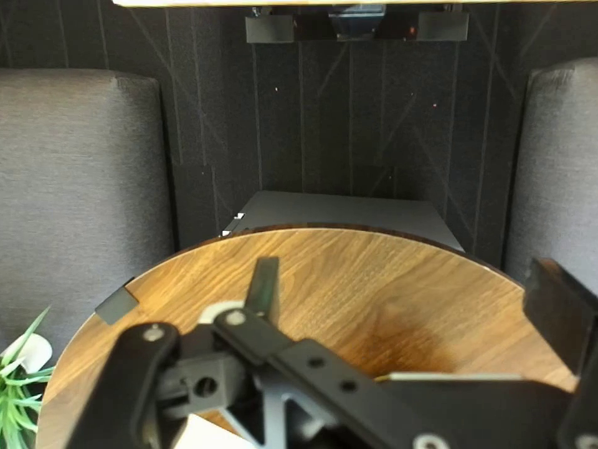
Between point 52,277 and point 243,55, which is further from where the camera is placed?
point 243,55

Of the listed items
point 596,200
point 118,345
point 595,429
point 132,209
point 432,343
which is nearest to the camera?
point 595,429

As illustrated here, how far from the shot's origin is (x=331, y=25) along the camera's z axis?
128.4 centimetres

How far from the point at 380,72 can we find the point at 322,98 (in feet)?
0.616

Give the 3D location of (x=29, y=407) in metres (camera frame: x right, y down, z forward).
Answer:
(-0.716, 0.487, 1.242)

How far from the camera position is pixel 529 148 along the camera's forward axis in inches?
45.55

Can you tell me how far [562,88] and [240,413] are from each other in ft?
3.921

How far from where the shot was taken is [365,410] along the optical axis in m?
0.077

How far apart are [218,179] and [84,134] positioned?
17.66 inches

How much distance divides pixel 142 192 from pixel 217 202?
310 mm

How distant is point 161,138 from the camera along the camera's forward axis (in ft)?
4.544

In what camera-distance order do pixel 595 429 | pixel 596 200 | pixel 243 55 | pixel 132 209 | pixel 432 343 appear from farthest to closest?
pixel 243 55, pixel 132 209, pixel 596 200, pixel 432 343, pixel 595 429

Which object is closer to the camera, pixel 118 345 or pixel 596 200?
pixel 118 345

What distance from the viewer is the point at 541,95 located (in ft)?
3.673

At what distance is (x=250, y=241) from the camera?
49.5cm

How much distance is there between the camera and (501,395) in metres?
0.090

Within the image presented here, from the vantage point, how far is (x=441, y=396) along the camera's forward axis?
0.090 meters

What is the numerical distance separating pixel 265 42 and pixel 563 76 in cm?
78.3

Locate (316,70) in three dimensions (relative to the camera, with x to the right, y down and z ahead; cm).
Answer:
(5.4, -46.1, 136.7)

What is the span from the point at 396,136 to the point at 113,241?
2.848ft

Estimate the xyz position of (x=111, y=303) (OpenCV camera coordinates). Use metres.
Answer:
(-0.215, 0.091, 0.534)

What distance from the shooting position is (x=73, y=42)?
145.2 centimetres

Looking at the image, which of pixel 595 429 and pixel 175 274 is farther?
pixel 175 274
